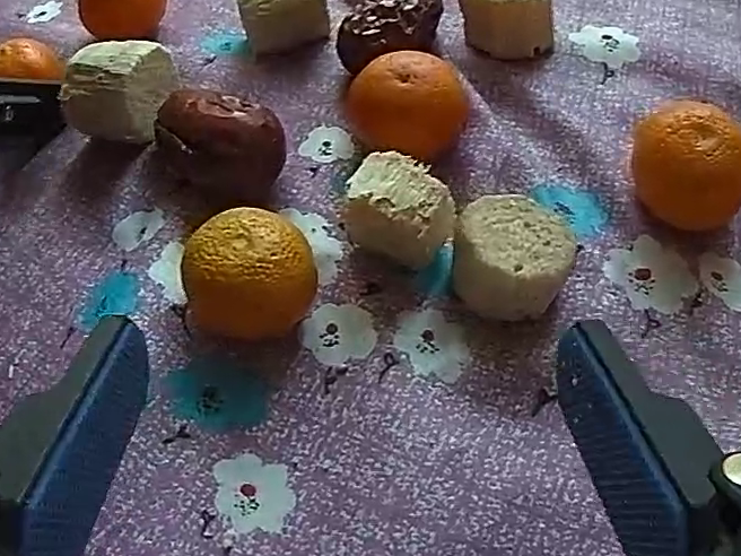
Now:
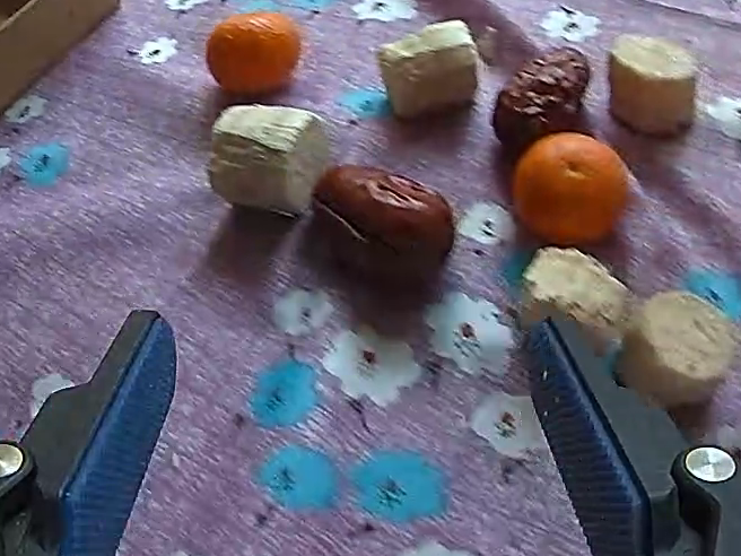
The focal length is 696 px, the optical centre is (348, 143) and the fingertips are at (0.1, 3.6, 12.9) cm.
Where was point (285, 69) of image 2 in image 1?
[152, 18]
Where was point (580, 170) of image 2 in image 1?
[409, 81]
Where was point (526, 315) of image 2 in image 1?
[351, 223]
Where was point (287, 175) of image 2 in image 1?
[128, 99]
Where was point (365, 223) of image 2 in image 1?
[192, 135]
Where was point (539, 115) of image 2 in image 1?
[378, 37]
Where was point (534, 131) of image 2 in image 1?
[373, 52]
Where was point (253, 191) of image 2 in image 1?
[99, 117]
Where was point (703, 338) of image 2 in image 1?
[533, 238]
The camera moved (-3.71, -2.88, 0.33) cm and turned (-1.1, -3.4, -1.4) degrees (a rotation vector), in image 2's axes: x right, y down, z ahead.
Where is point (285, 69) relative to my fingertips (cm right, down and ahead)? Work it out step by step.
Same point in image 1: (152, 18)
Lens distortion: too large to triangulate
Depth by eye: about 25.9 cm
Right of the camera = (x - centre x) * depth / focal length = (285 - 348) * 25.9 / 696 = -2.3 cm
Down from the camera = (y - centre y) * depth / focal length = (69 - 143) * 25.9 / 696 = -2.8 cm
Offset = (right, down, depth) - fingertips = (-2.3, -2.8, 25.9) - (0.1, 3.6, 12.9) = (-2.4, -6.4, 13.0) cm
Is that point where the fingertips would close? no
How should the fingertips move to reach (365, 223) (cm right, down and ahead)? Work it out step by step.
Same point in image 1: (192, 135)
Lens distortion: small
With the camera's turn undone = (192, 135) rotated by (1.1, 3.4, 1.4) degrees = (235, 119)
Parallax in x = 235 - 365 = -130 px
Pixels from centre = 235 - 348 = -113 px
Depth = (focal length * move right - pixels from centre * move ahead) / parallax = (696 * (-3.71) - (-113) * 0.33) / (-130) = (-2582.16 - (-37.29)) / (-130) = -2544.87 / (-130) = 19.6 cm
Right of the camera = (x - centre x) * depth / focal length = (365 - 348) * 19.6 / 696 = 0.5 cm
Down from the camera = (y - centre y) * depth / focal length = (223 - 143) * 19.6 / 696 = 2.3 cm
Offset = (right, down, depth) - fingertips = (0.5, 2.3, 19.6) - (0.1, 3.6, 12.9) = (0.4, -1.3, 6.7) cm
Is that point where the fingertips would close? no
